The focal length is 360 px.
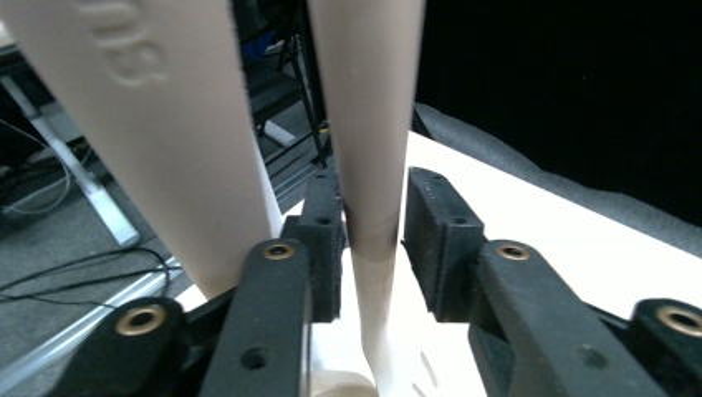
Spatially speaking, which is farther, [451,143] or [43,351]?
[451,143]

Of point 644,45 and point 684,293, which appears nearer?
point 684,293

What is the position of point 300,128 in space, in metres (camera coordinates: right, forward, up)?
(-0.243, 1.747, 0.343)

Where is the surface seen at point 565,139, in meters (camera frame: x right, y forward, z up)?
(0.758, 1.261, 0.209)

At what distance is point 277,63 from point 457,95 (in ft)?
2.373

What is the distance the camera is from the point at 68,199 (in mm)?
1489

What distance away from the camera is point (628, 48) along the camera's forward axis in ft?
3.182

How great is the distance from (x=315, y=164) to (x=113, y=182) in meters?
0.880

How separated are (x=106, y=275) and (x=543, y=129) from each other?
161.9 cm

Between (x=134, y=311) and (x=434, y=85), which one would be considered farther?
(x=434, y=85)

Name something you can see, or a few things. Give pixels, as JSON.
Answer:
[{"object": "slotted spatula", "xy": [370, 149]}]

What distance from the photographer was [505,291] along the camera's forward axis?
0.063m

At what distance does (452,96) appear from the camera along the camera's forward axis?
1.482 metres

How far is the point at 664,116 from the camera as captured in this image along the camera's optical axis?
101.2cm

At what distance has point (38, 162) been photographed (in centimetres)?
164.4

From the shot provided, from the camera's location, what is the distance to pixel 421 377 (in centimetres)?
35.2

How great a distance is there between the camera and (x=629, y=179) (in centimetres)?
119.4

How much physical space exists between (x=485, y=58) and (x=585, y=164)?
1.696 ft
